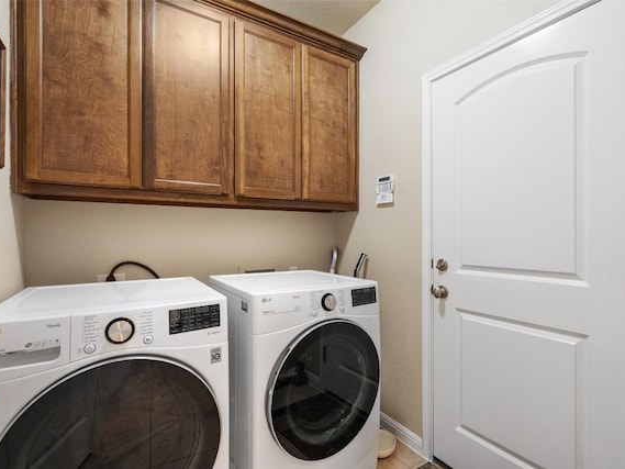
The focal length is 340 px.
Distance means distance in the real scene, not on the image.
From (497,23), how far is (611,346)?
135cm

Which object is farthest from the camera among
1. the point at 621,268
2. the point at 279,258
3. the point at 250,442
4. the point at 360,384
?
the point at 279,258

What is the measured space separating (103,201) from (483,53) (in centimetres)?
194

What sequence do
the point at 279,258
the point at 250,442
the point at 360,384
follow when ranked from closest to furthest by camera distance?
the point at 250,442, the point at 360,384, the point at 279,258

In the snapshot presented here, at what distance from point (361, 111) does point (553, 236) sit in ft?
4.53

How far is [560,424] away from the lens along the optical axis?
1242 mm

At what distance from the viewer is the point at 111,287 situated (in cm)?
148

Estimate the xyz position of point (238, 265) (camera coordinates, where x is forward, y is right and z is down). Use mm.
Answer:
(2139, -464, 195)

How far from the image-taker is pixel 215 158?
1.71 meters

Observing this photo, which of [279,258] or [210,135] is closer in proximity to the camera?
[210,135]

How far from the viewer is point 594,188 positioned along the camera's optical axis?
3.76 feet

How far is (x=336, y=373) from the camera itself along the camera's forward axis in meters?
1.48

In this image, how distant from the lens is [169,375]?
1.10 m

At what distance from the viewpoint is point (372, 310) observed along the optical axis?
160cm

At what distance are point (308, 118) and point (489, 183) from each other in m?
1.07

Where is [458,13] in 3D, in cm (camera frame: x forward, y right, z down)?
(158, 70, -105)

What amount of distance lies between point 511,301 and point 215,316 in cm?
120

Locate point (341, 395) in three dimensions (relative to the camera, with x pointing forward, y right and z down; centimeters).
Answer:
(151, 13, 73)

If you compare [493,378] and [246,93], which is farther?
[246,93]

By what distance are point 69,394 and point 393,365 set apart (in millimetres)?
1568

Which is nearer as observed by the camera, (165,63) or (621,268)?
(621,268)

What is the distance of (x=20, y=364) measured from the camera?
3.05ft

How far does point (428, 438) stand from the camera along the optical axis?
173 centimetres
